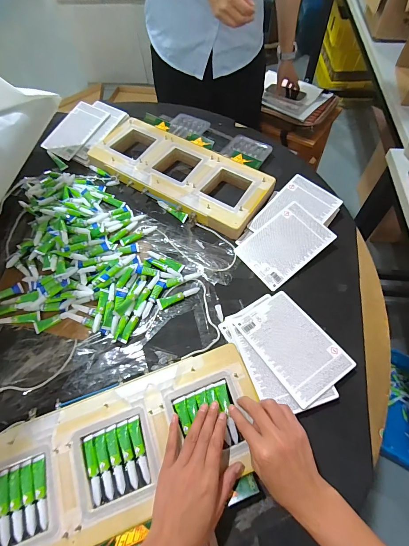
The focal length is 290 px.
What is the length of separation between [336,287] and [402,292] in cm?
109.9

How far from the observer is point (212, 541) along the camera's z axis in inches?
14.24

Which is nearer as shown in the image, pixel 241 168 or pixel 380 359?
pixel 380 359

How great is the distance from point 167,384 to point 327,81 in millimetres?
2406

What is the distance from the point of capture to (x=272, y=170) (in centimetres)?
67.5

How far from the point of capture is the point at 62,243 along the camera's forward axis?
22.26 inches

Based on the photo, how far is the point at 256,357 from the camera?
18.19 inches

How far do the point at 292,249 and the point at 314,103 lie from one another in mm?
773

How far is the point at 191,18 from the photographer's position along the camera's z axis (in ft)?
2.386

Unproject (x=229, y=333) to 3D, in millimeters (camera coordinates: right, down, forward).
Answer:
(44, 106, 500)

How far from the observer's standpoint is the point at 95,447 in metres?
0.398

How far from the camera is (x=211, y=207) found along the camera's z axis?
0.593m

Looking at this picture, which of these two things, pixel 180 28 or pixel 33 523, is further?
pixel 180 28

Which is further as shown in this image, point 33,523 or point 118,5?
point 118,5

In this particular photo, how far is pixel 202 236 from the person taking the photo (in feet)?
1.980

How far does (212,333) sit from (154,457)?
0.663ft

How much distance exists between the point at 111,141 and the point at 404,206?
0.699 meters

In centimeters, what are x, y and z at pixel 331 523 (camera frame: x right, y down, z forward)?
(13.9, 27.4, 31.4)

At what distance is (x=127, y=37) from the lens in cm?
196.3

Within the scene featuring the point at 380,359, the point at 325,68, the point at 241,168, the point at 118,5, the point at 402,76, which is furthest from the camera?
the point at 325,68

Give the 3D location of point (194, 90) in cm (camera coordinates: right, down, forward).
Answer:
(-3.1, -55.8, 87.7)

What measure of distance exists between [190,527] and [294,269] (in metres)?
0.412

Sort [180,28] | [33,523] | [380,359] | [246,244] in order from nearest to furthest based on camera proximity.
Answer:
[33,523], [380,359], [246,244], [180,28]
